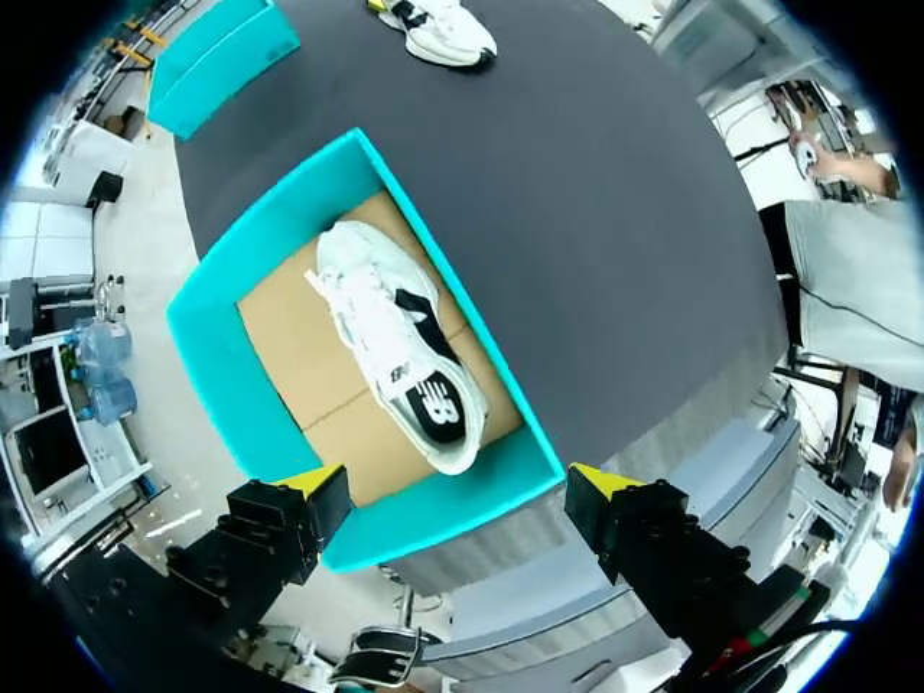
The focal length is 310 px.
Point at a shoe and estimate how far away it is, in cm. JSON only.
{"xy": [380, 295], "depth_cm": 27.4}
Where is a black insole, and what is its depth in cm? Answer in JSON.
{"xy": [435, 400], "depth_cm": 33.5}
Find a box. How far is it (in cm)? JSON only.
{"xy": [315, 376], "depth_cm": 37.8}
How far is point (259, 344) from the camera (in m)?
0.369
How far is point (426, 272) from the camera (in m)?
0.362
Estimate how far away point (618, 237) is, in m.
0.361
